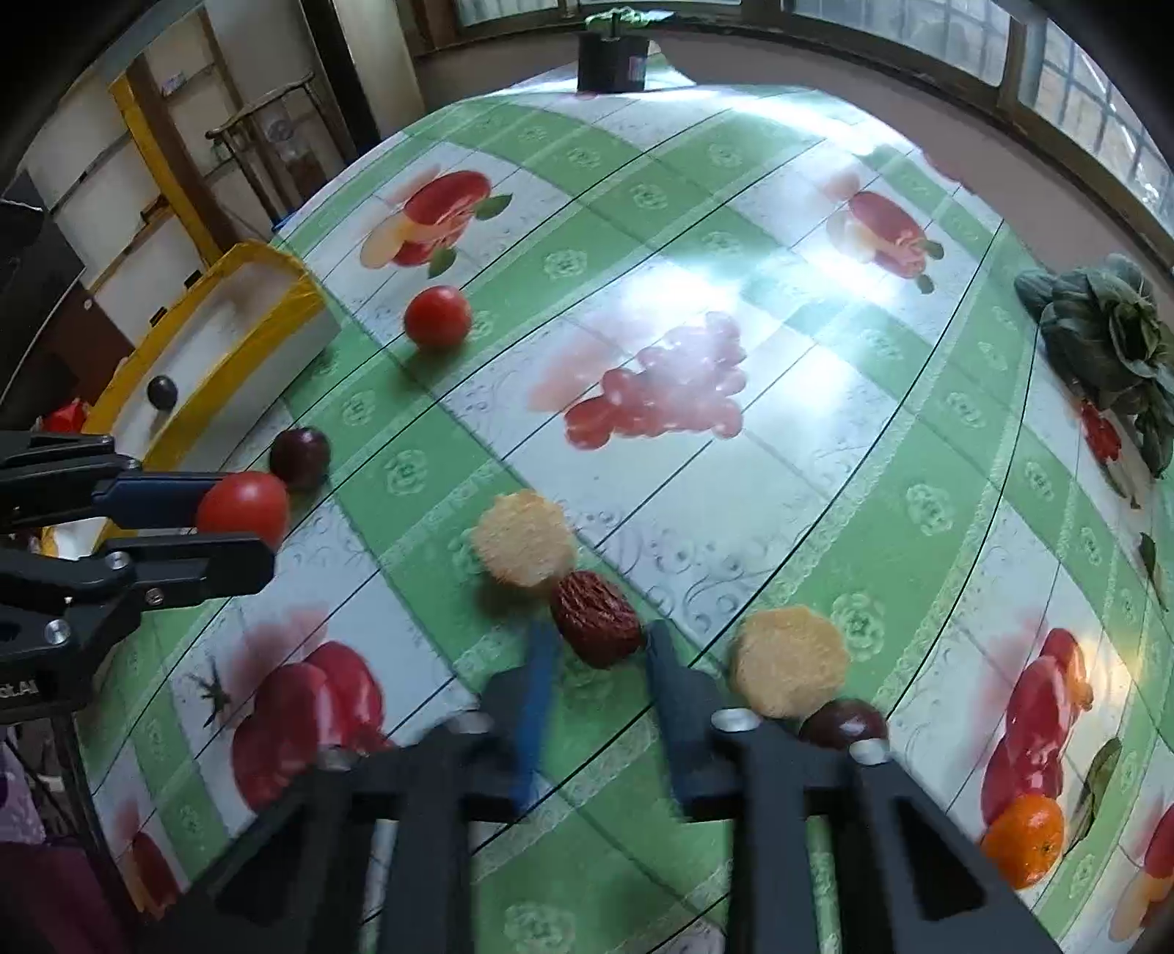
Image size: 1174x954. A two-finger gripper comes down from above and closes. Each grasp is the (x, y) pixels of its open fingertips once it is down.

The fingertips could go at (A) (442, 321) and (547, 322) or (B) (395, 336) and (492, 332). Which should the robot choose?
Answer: B

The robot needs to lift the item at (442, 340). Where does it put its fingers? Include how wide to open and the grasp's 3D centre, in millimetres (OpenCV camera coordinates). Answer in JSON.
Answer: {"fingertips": [[388, 346], [500, 317]], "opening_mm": 56, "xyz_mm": [-68, -87, 187]}

